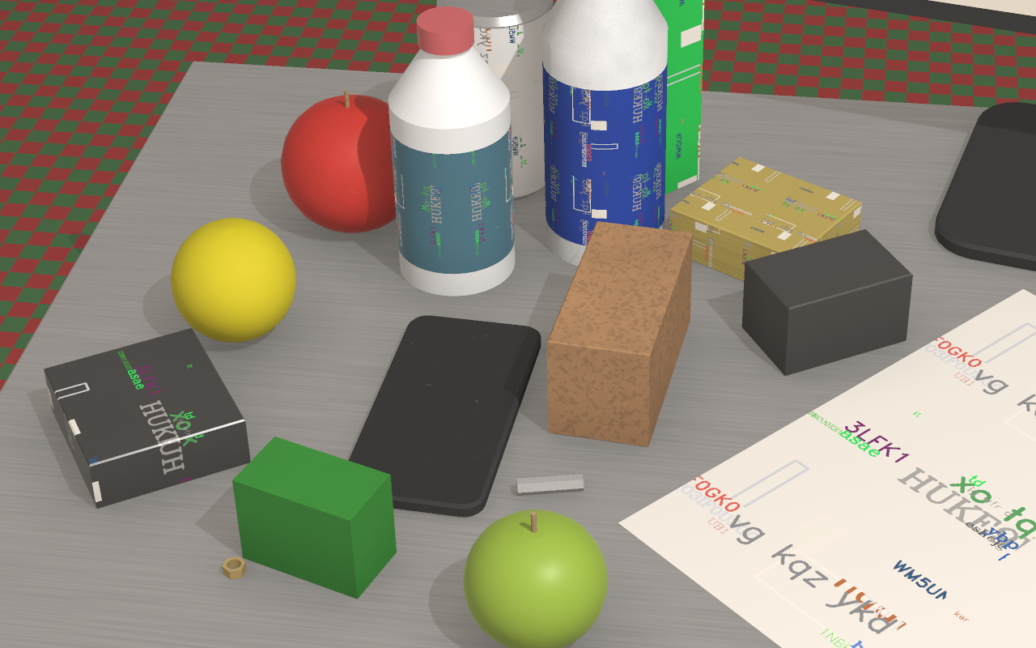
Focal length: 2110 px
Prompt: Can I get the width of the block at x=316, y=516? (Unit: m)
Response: 0.080 meters

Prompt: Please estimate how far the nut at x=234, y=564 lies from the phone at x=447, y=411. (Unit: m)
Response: 0.144 meters

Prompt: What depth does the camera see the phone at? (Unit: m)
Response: 1.072 meters

